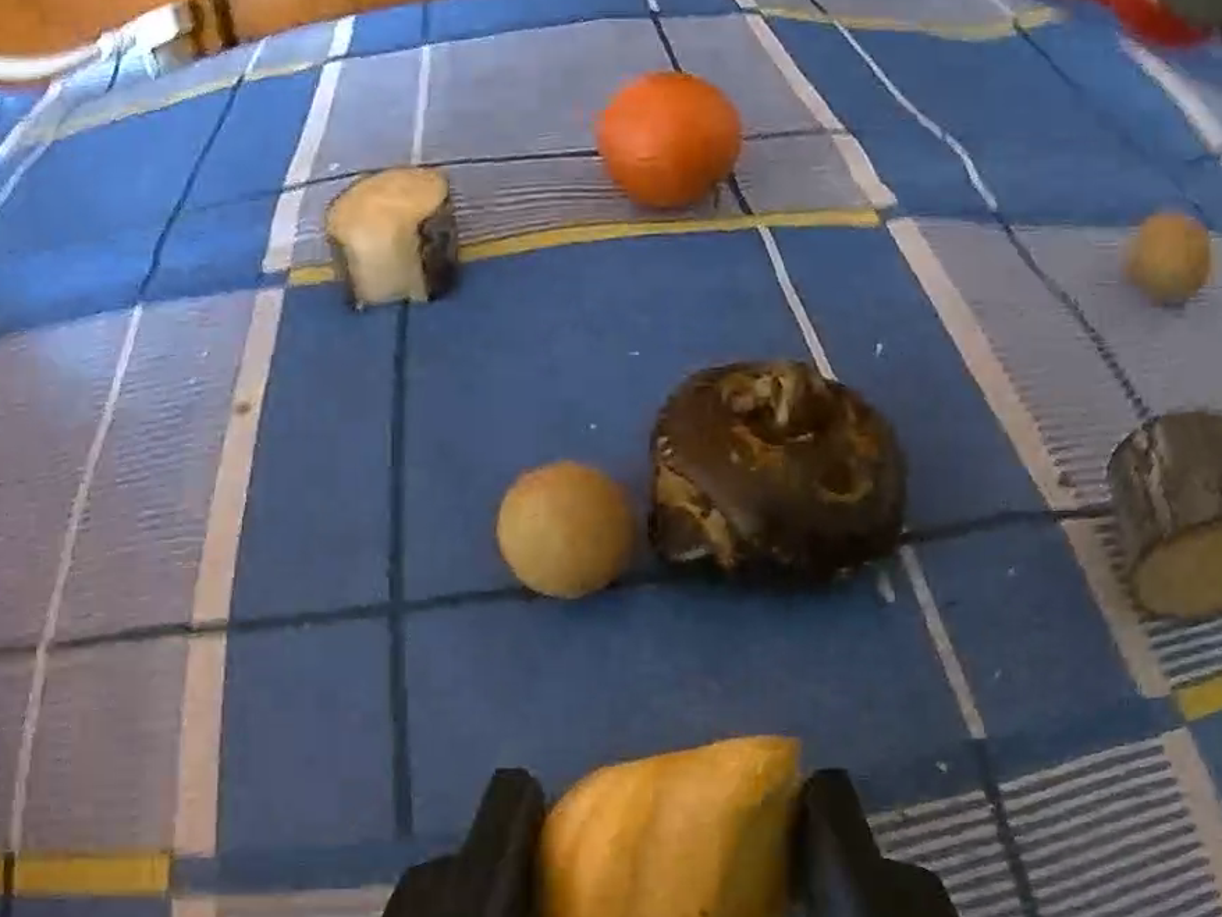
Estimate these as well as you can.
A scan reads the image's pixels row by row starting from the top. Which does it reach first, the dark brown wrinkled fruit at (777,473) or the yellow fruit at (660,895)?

the dark brown wrinkled fruit

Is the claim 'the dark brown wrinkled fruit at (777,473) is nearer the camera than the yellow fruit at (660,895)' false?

yes

